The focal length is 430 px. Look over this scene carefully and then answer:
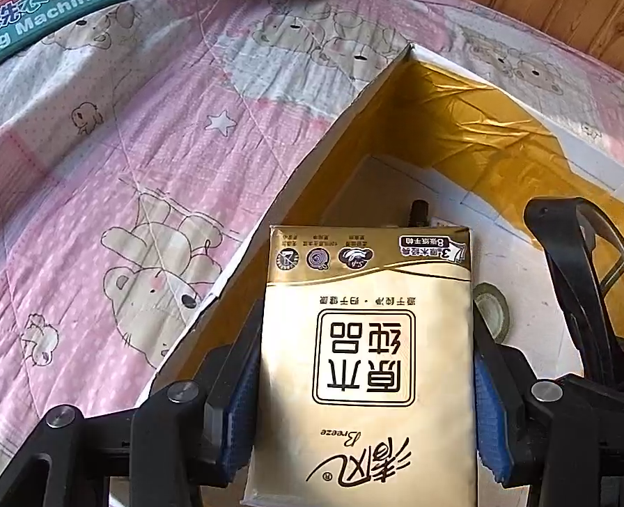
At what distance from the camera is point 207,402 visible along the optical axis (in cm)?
8.3

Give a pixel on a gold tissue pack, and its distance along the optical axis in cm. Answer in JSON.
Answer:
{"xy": [365, 366], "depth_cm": 9.4}

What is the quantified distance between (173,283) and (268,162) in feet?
0.425

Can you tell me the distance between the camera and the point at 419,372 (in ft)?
0.302

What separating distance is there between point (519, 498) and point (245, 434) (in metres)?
0.255

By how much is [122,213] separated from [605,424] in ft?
1.042

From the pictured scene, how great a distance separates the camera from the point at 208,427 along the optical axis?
79 mm

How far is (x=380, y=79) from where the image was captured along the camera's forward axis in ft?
0.818

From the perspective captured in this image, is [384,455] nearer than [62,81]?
Yes

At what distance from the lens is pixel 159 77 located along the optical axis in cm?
37.7

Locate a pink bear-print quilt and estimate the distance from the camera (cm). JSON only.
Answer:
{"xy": [87, 173], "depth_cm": 31.5}

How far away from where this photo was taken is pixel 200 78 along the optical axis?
38.5 cm

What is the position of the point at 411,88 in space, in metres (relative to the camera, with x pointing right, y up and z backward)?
(0.071, 0.120, -0.290)

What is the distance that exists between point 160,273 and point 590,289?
0.258m

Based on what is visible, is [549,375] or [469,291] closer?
[469,291]

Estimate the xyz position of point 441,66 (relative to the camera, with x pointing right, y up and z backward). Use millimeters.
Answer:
(87, 127, -262)

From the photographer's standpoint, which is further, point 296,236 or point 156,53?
point 156,53

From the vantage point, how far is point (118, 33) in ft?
1.115

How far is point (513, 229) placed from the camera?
13.55 inches
